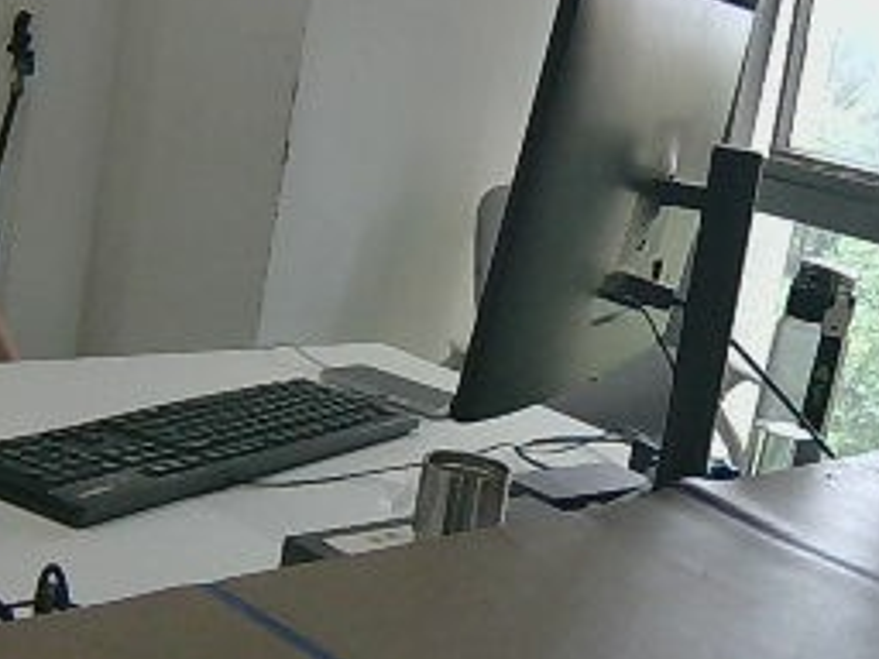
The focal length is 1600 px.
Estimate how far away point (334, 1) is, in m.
2.44
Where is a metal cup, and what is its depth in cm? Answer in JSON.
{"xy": [461, 485], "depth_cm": 100.0}
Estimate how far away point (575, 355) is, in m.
1.22
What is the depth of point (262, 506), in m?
1.22
